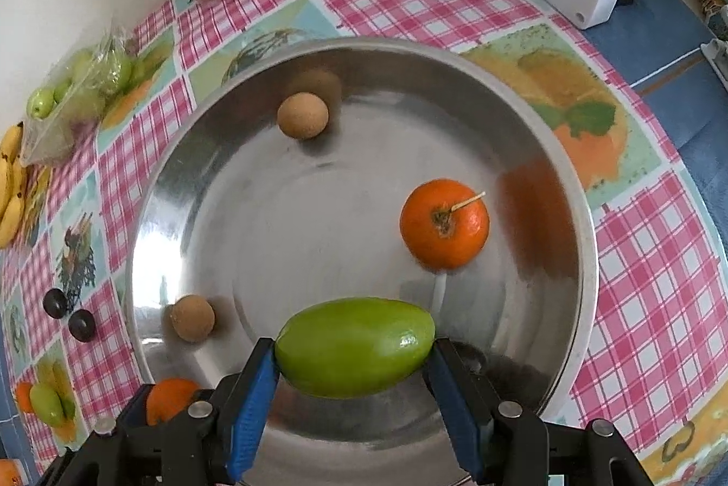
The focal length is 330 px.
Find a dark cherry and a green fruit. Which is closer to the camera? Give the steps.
Dark cherry: pixel (82, 327), depth ≈ 20.3 cm
Green fruit: pixel (345, 346), depth ≈ 10.7 cm
Depths: 10.7 < 20.3
Answer: green fruit
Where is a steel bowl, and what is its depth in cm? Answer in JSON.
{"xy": [266, 223], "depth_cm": 17.9}
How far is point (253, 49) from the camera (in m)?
0.203
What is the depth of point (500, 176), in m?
0.139
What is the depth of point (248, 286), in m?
0.178
